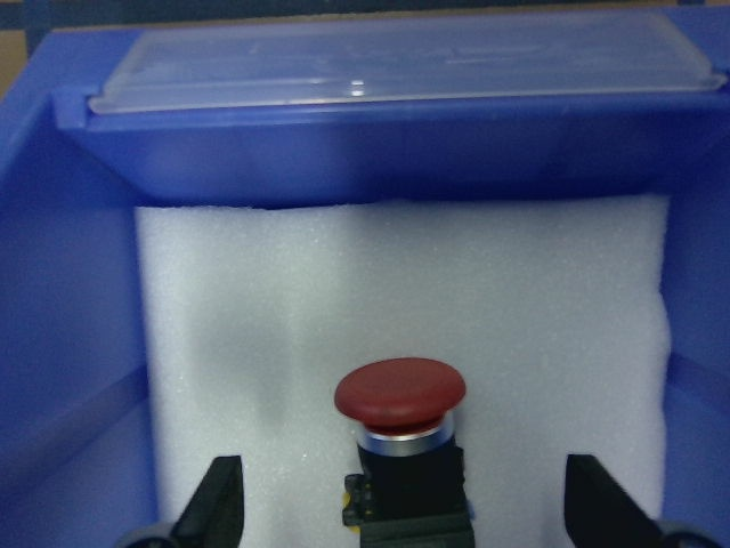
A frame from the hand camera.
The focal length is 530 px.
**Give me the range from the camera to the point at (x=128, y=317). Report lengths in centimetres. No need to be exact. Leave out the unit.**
17

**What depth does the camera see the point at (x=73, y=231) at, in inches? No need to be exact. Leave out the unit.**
5

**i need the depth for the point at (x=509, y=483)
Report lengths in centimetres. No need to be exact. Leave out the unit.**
18

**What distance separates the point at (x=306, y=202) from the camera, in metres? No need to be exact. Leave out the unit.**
0.17

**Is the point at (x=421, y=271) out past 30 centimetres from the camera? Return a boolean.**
False

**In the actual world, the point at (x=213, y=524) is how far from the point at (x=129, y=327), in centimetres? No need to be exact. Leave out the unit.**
7

